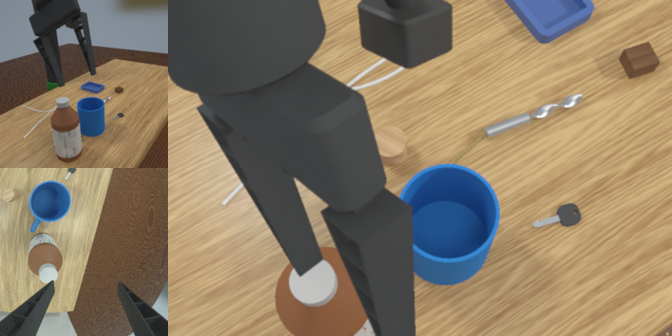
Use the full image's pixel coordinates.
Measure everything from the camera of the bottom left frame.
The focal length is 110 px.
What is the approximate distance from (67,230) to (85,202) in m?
0.098

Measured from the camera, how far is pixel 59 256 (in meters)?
0.209

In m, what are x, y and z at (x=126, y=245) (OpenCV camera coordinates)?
(0.679, -0.107, 1.747)

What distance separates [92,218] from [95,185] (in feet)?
0.340

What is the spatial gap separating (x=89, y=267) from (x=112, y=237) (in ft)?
1.780

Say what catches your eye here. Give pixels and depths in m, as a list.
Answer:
- cylinder (9, 195): 0.203 m
- key (70, 171): 0.255 m
- bottle (44, 257): 0.185 m
- mug (49, 202): 0.268 m

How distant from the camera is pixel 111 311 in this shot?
2.354 meters

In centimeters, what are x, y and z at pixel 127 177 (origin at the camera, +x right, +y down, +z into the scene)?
(62.8, -108.8, 131.0)

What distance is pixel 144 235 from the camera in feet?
6.107

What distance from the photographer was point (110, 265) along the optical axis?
5.806 feet

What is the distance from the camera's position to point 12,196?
0.678 feet

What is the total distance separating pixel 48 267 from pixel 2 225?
201mm

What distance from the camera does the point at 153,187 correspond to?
1.559 meters

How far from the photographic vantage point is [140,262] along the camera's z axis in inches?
82.40

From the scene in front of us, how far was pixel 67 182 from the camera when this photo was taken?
0.268 metres
